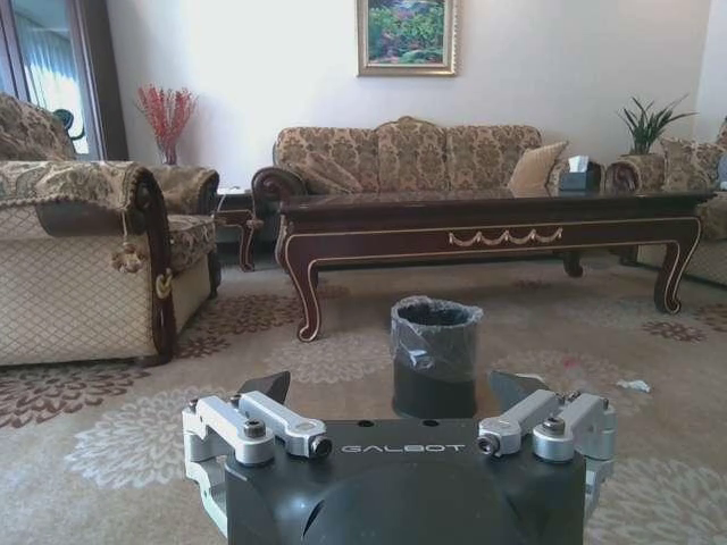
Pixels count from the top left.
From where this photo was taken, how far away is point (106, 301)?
I'd say 1.38 metres.
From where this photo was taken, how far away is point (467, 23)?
I'd say 3.47 metres.
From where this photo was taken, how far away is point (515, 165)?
I'd say 3.40 metres.
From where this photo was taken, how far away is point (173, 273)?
I'd say 1.62 metres.
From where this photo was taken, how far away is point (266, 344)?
I'd say 1.67 metres.
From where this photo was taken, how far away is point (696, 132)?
I'd say 3.84 metres.
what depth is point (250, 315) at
I'd estimate 2.02 metres.
